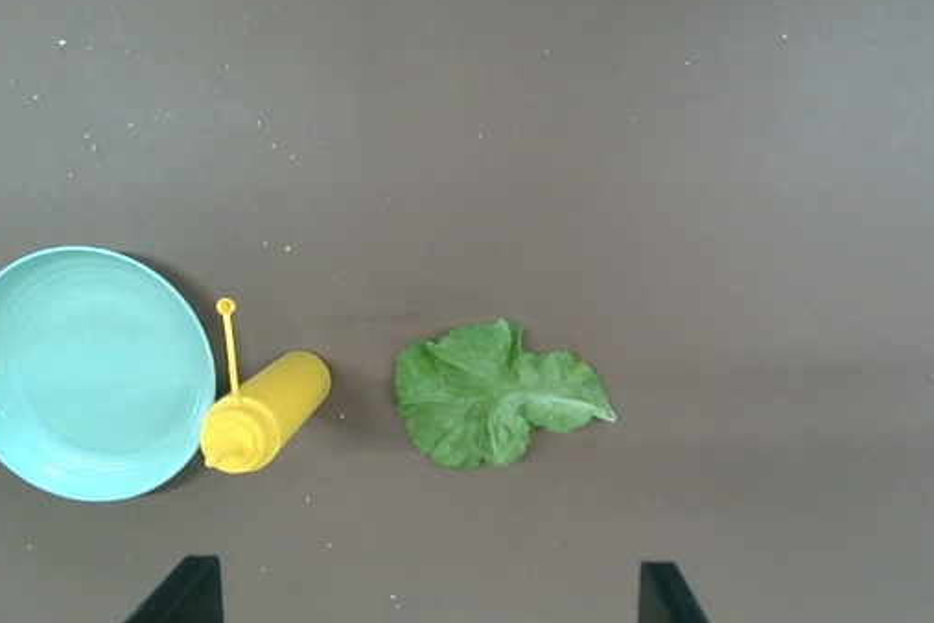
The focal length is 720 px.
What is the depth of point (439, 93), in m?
0.524
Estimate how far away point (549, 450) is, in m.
0.564
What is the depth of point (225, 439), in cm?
40.8
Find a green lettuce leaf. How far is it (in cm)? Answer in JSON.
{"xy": [489, 393], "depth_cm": 55.0}
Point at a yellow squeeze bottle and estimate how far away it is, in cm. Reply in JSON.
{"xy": [268, 410], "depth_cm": 42.4}
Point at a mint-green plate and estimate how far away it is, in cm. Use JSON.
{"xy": [83, 369], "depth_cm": 55.6}
